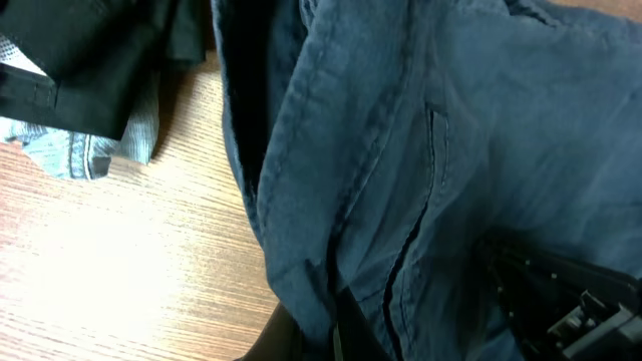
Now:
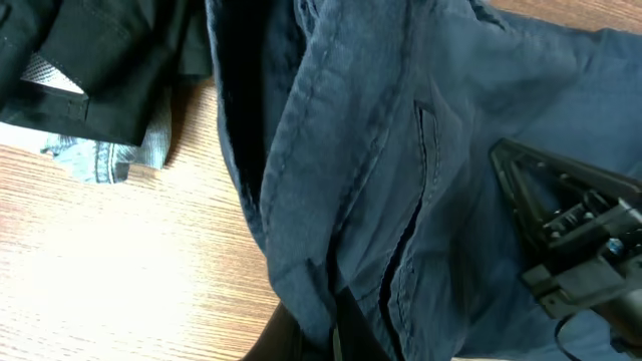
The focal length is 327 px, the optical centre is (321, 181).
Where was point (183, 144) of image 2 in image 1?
[172, 137]
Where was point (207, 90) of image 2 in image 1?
[200, 77]
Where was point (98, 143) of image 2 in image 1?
[72, 134]
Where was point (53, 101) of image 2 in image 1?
[17, 84]
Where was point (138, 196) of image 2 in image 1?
[122, 191]
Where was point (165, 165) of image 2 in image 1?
[151, 159]
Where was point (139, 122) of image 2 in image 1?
[118, 113]
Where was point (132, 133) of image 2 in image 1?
[110, 126]
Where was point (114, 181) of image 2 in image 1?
[92, 176]
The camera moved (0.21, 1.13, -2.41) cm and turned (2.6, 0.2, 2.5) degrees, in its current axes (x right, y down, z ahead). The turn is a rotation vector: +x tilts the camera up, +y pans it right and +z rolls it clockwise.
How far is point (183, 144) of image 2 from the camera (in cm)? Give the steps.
Match in image 1: (172, 137)
Lens distortion: small
Corrected for the turn = (172, 137) rotated by (-2.6, -0.2, -2.5) degrees = (170, 158)
Parallax in y = 158 - 144 = 14 px
Pixels from centre = 158 - 181 = -23 px
Depth = (focal length * move down - pixels from centre * move ahead) / parallax = (327 * 1.13 - (-23) * (-2.41)) / 14 = (369.51 - 55.43) / 14 = 314.08 / 14 = 22.4 cm
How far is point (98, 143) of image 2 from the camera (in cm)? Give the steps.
Match in image 1: (72, 134)
Lens distortion: small
Corrected for the turn = (72, 134) rotated by (-2.6, -0.2, -2.5) degrees = (70, 160)
Parallax in x = 70 - 98 = -28 px
Pixels from centre = 70 - 321 = -251 px
Depth = (focal length * move right - pixels from centre * move ahead) / parallax = (327 * 0.21 - (-251) * (-2.41)) / (-28) = (68.67 - 604.91) / (-28) = -536.24 / (-28) = 19.2 cm
